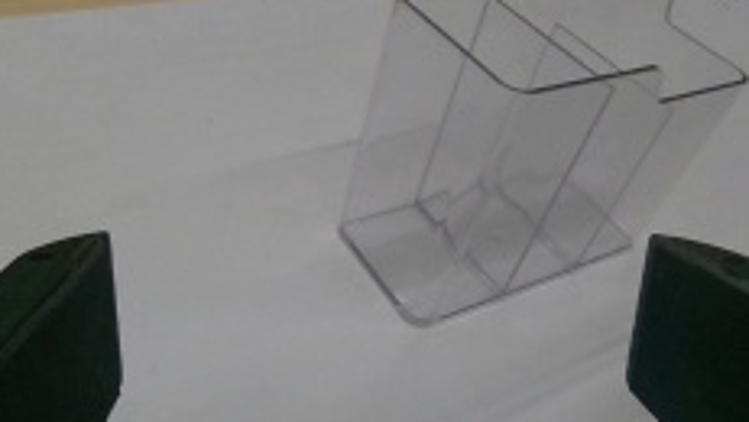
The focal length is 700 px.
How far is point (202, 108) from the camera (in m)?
0.329
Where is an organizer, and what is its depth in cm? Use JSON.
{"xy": [552, 99], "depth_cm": 19.5}
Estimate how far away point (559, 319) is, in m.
0.275
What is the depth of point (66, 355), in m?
0.083
